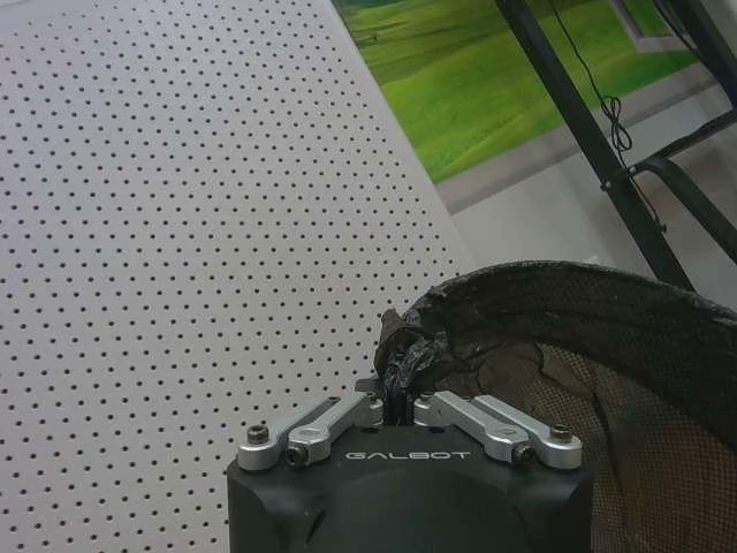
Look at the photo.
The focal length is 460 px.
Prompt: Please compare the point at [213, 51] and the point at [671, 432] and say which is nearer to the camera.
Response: point at [671, 432]

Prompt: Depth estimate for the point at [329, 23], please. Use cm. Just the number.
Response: 52.1

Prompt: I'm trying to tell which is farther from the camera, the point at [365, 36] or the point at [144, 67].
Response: point at [365, 36]

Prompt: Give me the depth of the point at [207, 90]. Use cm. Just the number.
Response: 47.4

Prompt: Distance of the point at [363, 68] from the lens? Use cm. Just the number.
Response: 52.6

